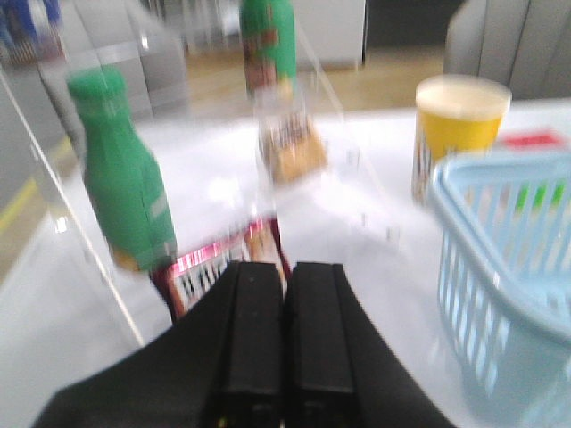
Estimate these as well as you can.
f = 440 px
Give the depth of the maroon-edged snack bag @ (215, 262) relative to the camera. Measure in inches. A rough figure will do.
17 inches
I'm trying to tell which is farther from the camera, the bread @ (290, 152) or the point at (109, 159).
the bread @ (290, 152)
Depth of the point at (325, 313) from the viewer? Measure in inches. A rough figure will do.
4 inches
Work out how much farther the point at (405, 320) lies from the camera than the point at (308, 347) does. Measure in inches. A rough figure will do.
17 inches
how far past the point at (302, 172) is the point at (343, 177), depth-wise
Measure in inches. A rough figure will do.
9 inches
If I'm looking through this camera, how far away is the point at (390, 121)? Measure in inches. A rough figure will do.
36 inches
